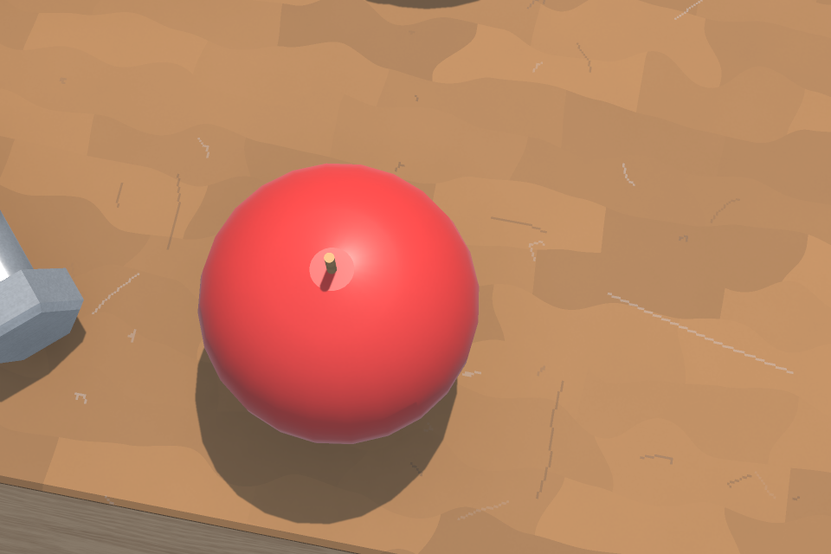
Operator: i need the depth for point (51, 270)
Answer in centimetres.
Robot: 32.3 cm.
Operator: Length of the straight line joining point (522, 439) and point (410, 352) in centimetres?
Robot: 7.2 cm.
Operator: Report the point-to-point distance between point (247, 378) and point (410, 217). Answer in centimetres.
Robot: 5.8 cm.
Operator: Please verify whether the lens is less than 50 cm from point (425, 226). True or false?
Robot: True.
